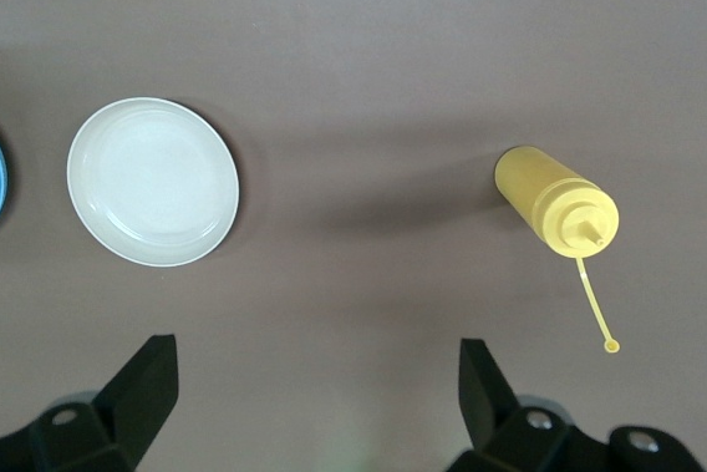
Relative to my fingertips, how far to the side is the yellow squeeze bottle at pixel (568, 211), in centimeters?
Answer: Right by 18.3 centimetres.
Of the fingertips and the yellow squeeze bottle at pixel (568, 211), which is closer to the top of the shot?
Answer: The yellow squeeze bottle at pixel (568, 211).
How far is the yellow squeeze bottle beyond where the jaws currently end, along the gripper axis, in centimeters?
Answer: 21.9 centimetres.
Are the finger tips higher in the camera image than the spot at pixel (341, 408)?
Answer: Yes.
